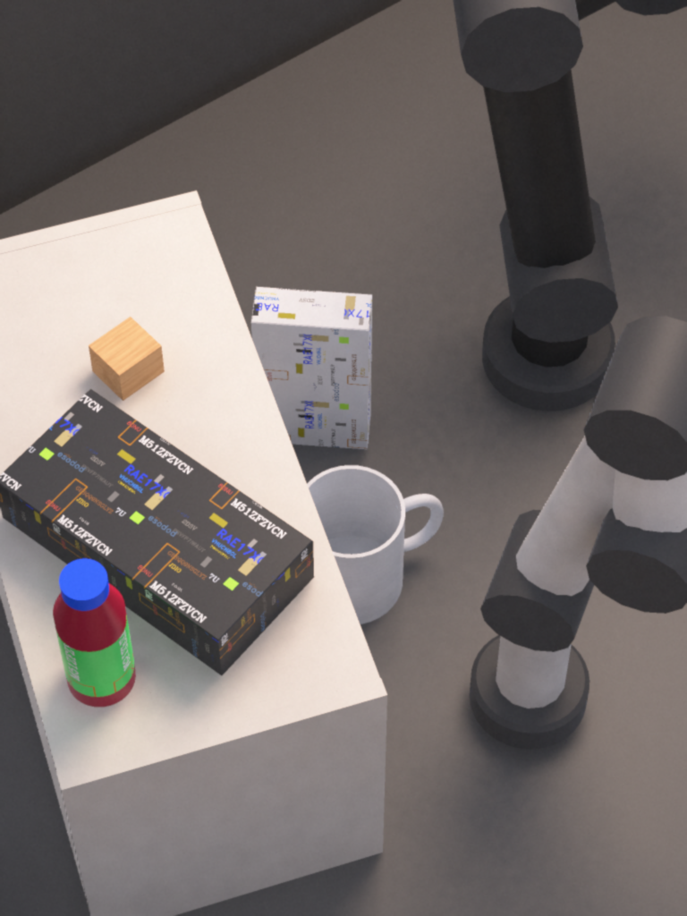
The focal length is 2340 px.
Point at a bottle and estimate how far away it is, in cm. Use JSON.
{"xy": [93, 635], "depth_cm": 146.7}
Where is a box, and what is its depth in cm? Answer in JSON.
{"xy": [157, 530], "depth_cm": 156.2}
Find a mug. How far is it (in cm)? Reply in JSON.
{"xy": [366, 525], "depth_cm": 189.0}
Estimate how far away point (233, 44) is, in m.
2.167
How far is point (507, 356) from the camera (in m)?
1.968
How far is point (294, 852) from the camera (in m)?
1.706
